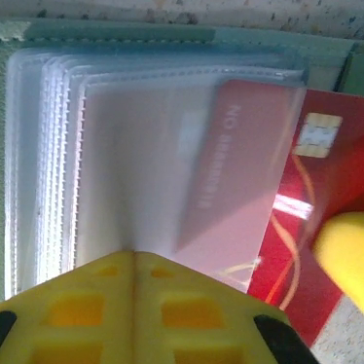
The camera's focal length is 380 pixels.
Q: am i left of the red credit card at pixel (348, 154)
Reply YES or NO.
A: YES.
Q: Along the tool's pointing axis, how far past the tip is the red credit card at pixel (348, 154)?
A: Around 1.3 cm to go.
